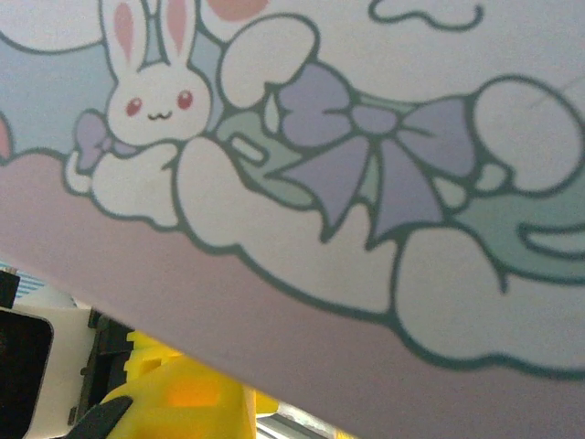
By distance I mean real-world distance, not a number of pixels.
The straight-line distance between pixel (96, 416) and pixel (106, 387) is 9.3 cm.
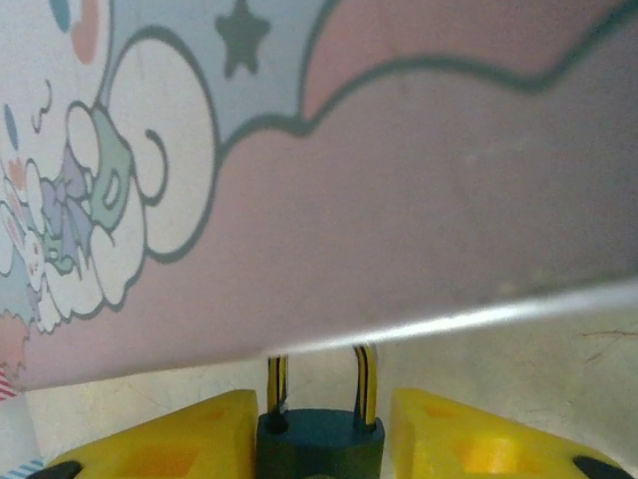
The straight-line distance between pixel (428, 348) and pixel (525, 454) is 5.0 cm.
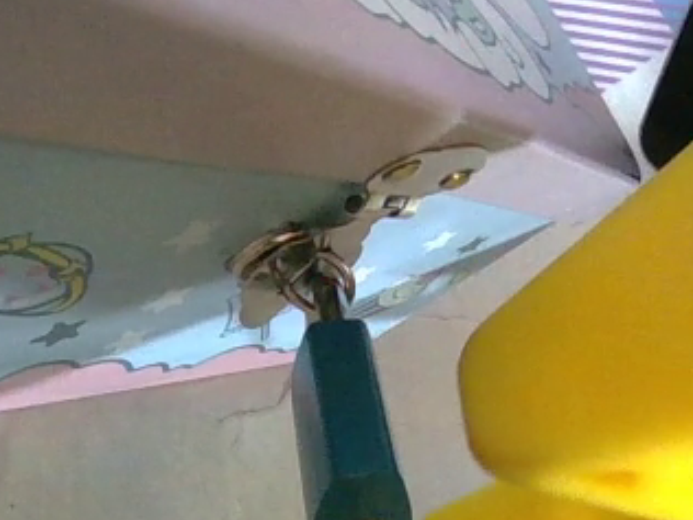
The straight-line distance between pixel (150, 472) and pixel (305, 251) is 4.9 cm.
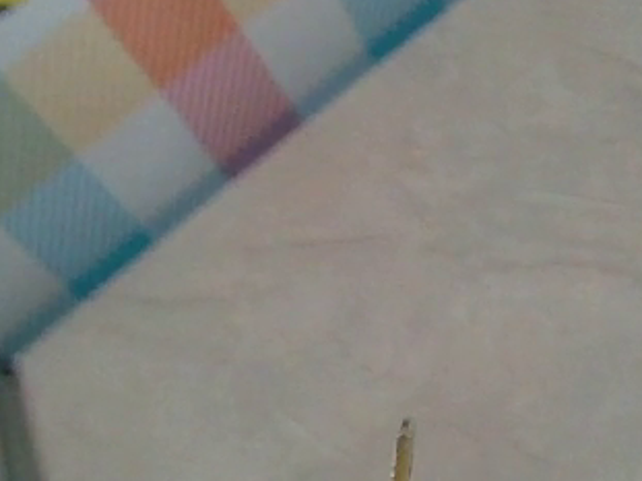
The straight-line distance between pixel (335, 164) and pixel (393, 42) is 20.3 cm.
